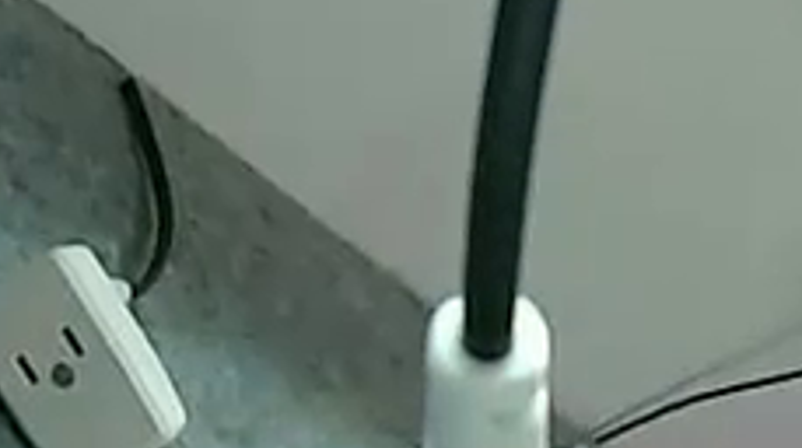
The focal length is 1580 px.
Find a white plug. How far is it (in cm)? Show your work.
Pixel: (68, 362)
Edges: (15, 422), (145, 339)
Size in pixels = √((145 - 15)² + (422 - 339)²) = 154 px
Physical size ≈ 3.3 cm
Distance from the camera = focal length × physical size / size in pixels = 1580 × 3.3 / 154 = 33.9 cm
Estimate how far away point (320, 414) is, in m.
0.532
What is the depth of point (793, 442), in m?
0.824
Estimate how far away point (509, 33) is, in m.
0.107
